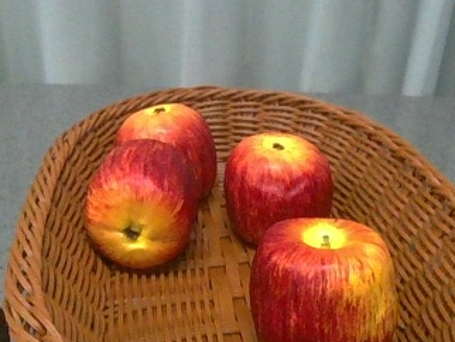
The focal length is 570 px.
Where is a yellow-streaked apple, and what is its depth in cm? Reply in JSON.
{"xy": [143, 201], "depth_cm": 30.6}
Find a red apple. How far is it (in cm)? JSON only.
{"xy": [324, 307], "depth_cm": 23.6}
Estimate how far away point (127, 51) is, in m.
0.696
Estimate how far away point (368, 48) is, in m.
0.672
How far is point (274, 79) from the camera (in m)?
0.697
